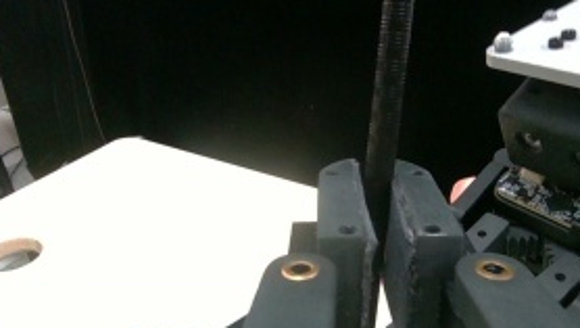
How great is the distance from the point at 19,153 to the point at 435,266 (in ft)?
5.96

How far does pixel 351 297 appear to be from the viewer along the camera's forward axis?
7.8cm

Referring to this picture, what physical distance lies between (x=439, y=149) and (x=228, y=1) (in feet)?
2.24

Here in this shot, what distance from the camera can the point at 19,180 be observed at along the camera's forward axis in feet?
5.00

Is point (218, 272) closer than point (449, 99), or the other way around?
point (218, 272)

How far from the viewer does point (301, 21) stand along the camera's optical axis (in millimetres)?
1158

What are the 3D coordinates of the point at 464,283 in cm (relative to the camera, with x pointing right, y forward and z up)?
(2.6, 6.4, -1.8)

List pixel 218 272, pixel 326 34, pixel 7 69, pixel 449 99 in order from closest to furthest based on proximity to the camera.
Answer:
pixel 218 272, pixel 449 99, pixel 326 34, pixel 7 69

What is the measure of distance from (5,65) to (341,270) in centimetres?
150.2

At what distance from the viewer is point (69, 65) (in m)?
1.45

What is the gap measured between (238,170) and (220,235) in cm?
14.0

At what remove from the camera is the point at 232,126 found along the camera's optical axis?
4.580 ft

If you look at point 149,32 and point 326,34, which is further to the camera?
point 149,32

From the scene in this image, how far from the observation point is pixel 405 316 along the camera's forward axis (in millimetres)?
78

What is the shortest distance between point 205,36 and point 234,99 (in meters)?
0.19

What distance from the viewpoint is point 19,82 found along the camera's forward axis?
1369mm

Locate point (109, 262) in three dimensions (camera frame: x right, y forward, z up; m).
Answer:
(-0.169, 0.442, -0.093)

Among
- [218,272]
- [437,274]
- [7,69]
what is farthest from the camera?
[7,69]

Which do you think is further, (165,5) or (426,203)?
(165,5)

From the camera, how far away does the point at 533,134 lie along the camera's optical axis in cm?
15.5

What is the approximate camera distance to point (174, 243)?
0.47 m

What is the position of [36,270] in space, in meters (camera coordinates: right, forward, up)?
(-0.228, 0.428, -0.097)

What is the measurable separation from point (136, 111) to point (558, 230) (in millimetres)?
1554
